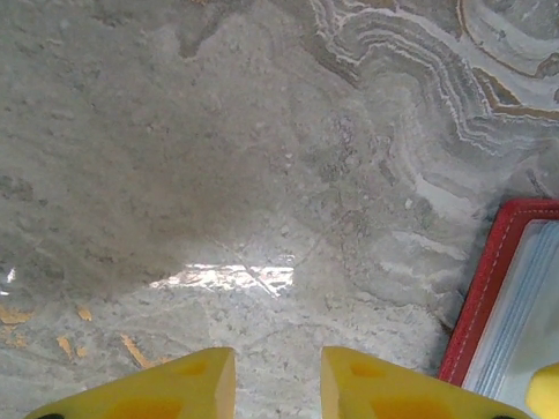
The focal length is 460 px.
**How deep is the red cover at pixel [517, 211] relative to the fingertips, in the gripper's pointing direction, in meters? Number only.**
0.055

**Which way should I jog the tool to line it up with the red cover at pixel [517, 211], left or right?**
right

